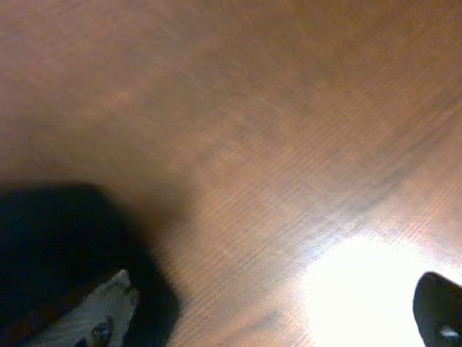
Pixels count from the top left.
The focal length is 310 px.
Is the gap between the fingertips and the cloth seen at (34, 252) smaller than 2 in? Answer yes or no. No.
